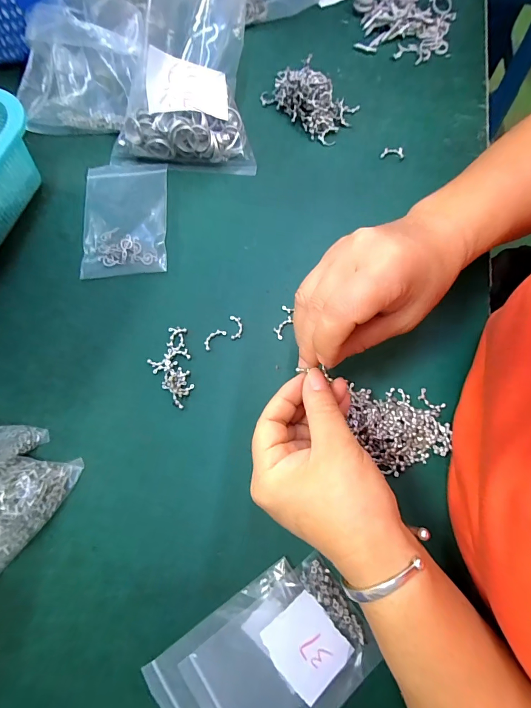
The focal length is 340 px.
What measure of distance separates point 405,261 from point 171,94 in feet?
0.902

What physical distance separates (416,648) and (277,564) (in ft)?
0.357

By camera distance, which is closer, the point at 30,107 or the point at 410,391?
the point at 410,391

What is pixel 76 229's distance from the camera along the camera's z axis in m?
0.333

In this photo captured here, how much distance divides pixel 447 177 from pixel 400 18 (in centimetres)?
18.7

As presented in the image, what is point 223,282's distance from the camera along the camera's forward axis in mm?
314

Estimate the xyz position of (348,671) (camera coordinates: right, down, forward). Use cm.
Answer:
(5.6, 21.5, 23.3)

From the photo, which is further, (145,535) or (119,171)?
(119,171)

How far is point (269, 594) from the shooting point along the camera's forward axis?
0.809 feet

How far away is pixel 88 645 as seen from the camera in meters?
0.245

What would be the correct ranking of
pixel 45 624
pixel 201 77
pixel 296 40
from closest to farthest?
pixel 45 624, pixel 201 77, pixel 296 40

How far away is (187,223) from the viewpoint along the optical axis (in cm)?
32.7

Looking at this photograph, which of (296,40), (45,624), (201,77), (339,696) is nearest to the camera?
(339,696)

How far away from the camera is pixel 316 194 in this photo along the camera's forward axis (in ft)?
1.103

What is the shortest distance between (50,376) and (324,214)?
290 mm

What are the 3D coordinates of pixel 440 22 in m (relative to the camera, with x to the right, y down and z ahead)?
(0.190, -0.359, 0.372)

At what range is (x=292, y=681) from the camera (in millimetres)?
228

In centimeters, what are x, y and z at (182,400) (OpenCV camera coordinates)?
(-6.9, 3.9, 28.6)

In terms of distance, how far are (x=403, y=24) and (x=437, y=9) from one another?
0.045 m

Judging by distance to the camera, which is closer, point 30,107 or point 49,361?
point 49,361

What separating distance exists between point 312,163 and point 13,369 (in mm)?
338

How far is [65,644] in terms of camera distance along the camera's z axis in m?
0.246

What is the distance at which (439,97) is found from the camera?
0.355 metres
